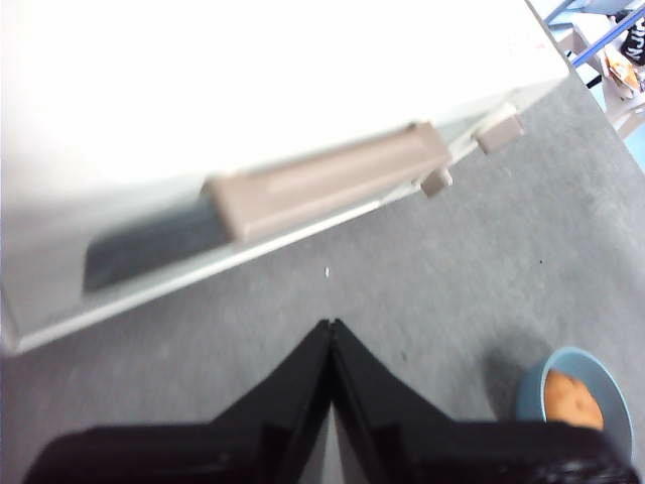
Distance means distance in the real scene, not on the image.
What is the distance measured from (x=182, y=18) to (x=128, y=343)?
0.222m

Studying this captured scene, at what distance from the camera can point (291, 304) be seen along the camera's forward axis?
0.383 meters

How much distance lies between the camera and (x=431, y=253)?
18.80 inches

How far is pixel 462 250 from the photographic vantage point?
50.1 cm

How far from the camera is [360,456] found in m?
0.083

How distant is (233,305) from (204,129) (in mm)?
215

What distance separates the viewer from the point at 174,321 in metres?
0.336

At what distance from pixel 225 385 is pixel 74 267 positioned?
0.552 feet

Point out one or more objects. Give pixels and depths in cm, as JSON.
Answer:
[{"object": "cream oven", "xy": [253, 101], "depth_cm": 18.4}, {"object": "orange-brown potato", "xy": [573, 400], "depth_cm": 40.8}, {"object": "blue bowl", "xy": [529, 383], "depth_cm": 41.7}]

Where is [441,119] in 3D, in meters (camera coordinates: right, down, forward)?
(0.064, -0.071, 0.264)

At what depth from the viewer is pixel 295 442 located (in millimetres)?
77

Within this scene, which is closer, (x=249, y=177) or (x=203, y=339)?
(x=249, y=177)

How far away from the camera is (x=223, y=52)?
186 mm

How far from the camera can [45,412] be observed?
0.282 m

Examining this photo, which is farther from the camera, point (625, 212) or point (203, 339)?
point (625, 212)

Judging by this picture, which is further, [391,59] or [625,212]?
[625,212]

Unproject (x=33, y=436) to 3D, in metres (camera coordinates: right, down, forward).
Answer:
(-0.178, 0.116, 0.275)
